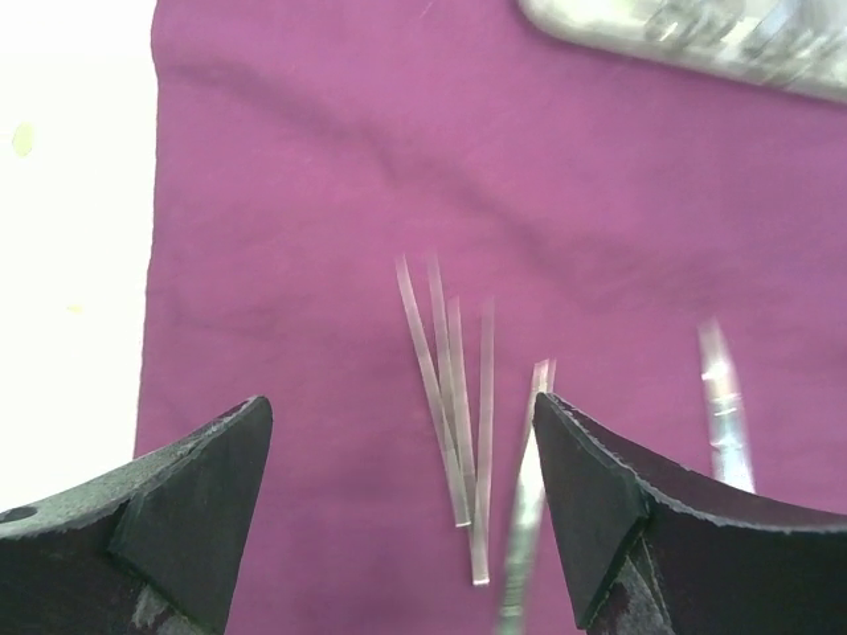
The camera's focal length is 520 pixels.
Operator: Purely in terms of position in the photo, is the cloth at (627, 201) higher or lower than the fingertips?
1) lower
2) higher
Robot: 2) higher
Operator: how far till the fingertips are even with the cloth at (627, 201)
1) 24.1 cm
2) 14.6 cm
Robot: 2) 14.6 cm
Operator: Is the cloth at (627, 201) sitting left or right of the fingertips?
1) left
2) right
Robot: 2) right
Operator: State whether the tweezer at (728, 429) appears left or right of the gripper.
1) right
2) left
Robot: 1) right
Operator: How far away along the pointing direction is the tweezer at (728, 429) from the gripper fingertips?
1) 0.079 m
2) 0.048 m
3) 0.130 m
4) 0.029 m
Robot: 2) 0.048 m
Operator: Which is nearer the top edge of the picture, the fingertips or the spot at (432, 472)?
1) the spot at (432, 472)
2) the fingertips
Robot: 2) the fingertips
